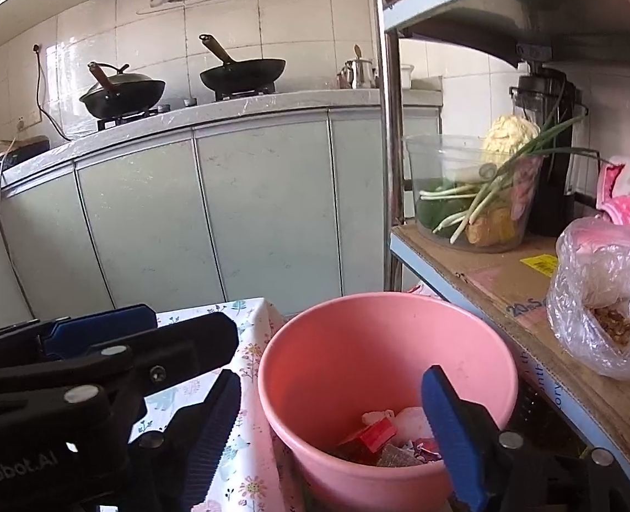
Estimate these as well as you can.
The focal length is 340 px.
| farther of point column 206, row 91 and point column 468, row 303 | point column 206, row 91 |
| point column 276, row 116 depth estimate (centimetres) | 91.8 |
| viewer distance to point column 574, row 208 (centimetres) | 50.3 |
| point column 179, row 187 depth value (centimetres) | 93.3 |
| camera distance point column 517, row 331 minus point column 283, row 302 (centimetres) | -85.6 |
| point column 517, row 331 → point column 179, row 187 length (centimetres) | 92.1 |
